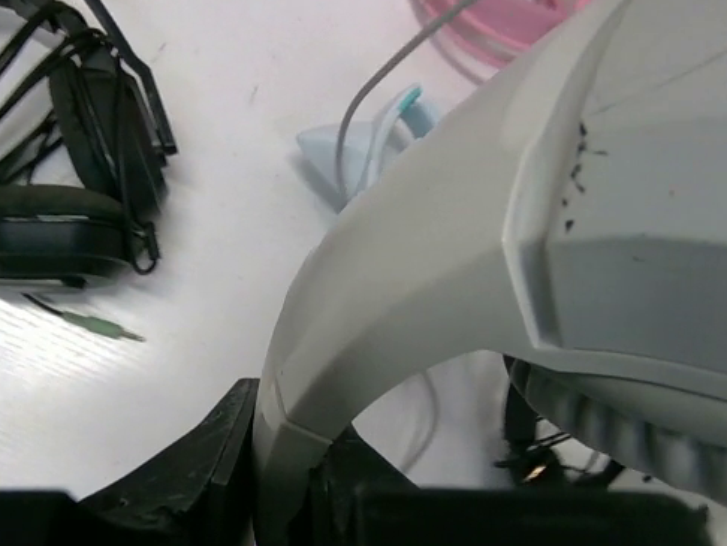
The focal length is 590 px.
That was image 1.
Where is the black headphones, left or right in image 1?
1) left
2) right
1) left
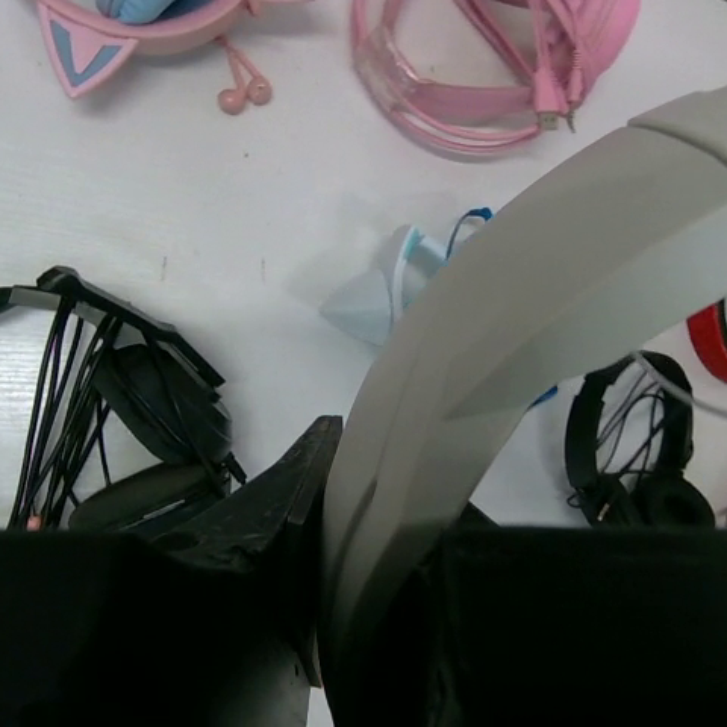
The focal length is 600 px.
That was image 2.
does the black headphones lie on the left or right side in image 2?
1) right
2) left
1) right
